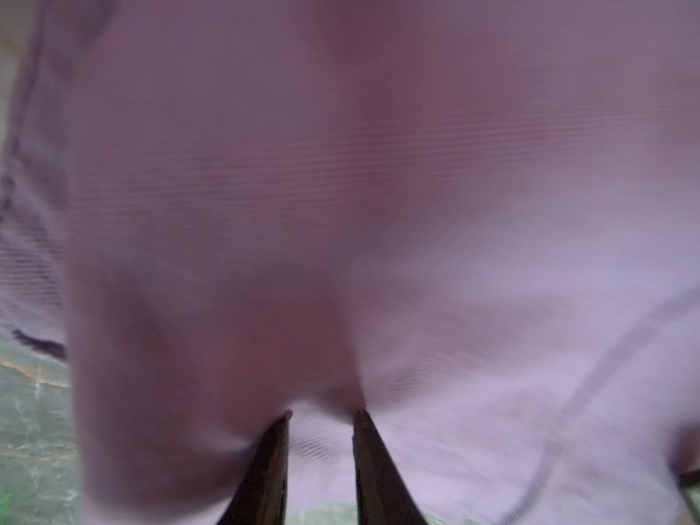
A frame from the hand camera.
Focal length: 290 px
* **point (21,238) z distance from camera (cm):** 8
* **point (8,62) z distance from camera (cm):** 7
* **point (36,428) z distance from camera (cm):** 11
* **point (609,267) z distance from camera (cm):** 11
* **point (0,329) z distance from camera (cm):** 9
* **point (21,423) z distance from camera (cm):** 11
